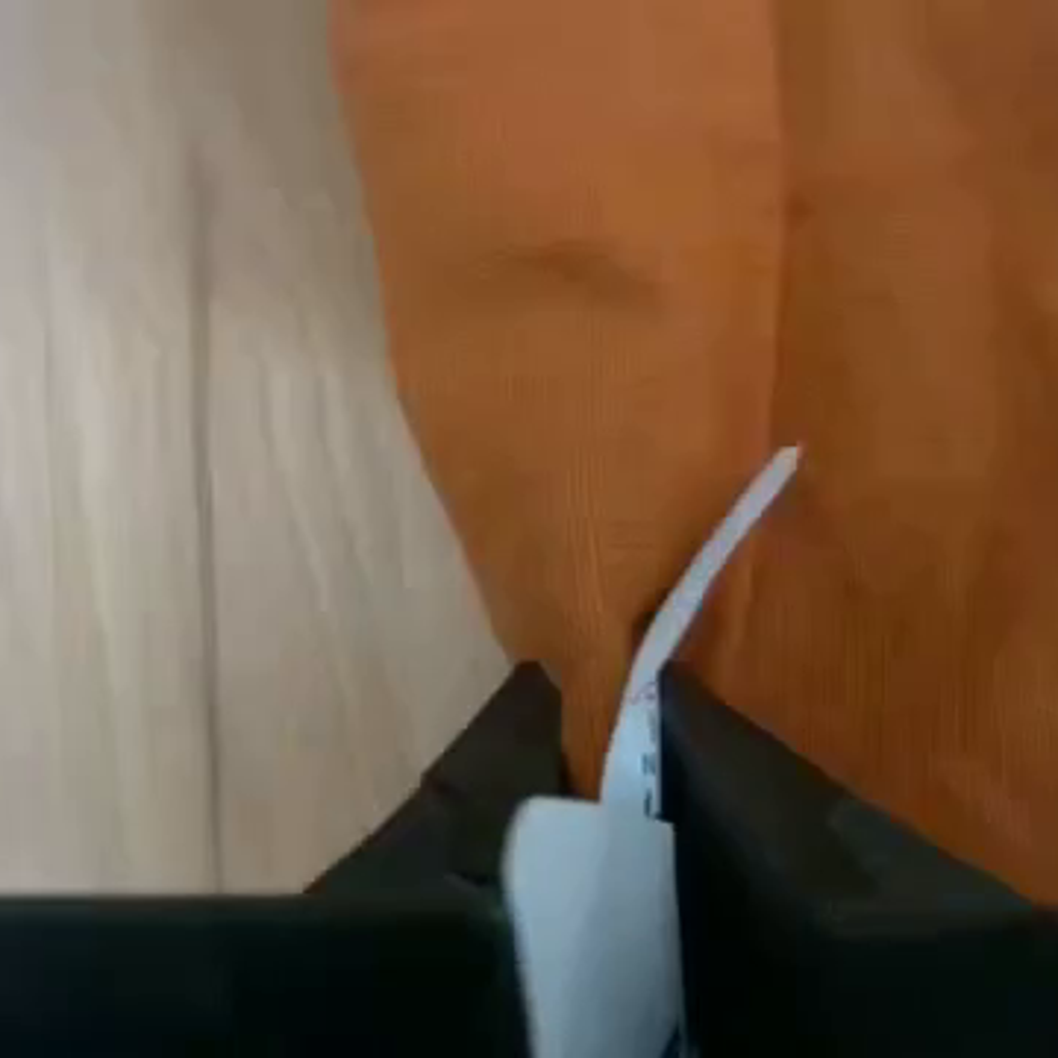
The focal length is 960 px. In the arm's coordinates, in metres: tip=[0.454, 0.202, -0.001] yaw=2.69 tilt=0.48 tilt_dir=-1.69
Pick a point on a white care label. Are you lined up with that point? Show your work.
White care label: pixel (562, 856)
Spot straight below the gripper: (611, 691)
Gap right in the image ≈ -0.001 m
Gap up in the image ≈ -0.009 m
Image right, in the arm's axes = (cos(yaw), sin(yaw)) = (cos(2.69), sin(2.69)) = (-0.900, 0.436)
Image up, in the arm's axes = (-sin(yaw), cos(yaw)) = (-0.436, -0.900)
Move = gap right × image right + gap up × image up = -0.001 × (-0.900, 0.436) + (-0.009) × (-0.436, -0.900) = (0.005, 0.008) m
Goal = tip + move = (0.454, 0.202) + (0.005, 0.008) = (0.459, 0.210) m
Distance to move = √(0.005² + 0.008²) = 0.009 m
Lined up (within 0.02 m)? 0.009 < 0.02, so yes
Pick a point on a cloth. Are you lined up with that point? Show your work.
Cloth: pixel (1015, 251)
Spot straight below the gripper: (611, 691)
Gap right in the image ≈ 0.048 m
Gap up in the image ≈ 0.052 m
Image right, in the arm's axes = (cos(yaw), sin(yaw)) = (cos(2.69), sin(2.69)) = (-0.900, 0.436)
Image up, in the arm's axes = (-sin(yaw), cos(yaw)) = (-0.436, -0.900)
Move = gap right × image right + gap up × image up = 0.048 × (-0.900, 0.436) + 0.052 × (-0.436, -0.900) = (-0.066, -0.026) m
Goal = tip + move = (0.454, 0.202) + (-0.066, -0.026) = (0.388, 0.176) m
Distance to move = √((-0.066)² + (-0.026)²) = 0.071 m
Lined up (within 0.02 m)? 0.071 ≥ 0.02, so no
